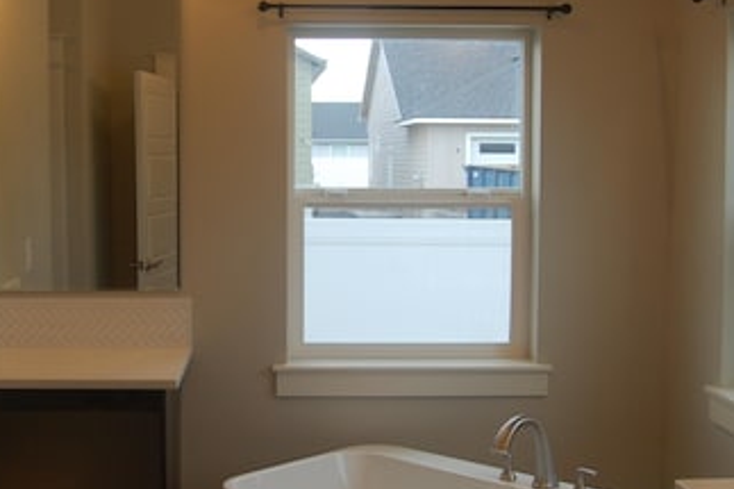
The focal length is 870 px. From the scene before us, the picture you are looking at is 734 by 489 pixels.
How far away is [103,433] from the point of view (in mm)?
3023

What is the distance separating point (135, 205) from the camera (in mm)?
2917

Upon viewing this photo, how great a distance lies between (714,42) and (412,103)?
981 millimetres

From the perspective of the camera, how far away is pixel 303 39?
9.98ft

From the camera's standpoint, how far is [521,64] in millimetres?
3159

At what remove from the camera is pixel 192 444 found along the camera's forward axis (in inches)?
120

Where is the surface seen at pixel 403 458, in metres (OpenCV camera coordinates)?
(0.11, 0.69, 2.88)

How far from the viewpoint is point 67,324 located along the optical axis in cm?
295

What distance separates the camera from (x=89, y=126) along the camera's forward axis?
9.47ft

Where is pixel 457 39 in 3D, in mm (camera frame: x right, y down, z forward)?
(321, -736, 3122)

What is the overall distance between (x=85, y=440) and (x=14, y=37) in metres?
1.43

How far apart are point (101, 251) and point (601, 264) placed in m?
1.75

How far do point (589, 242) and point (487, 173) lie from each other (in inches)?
16.7

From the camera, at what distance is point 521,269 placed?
323 cm

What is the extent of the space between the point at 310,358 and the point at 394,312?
0.35m

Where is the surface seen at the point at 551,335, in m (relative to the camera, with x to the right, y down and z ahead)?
(0.64, 0.32, 3.16)

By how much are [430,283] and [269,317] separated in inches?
23.9

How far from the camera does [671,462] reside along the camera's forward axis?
3191 millimetres
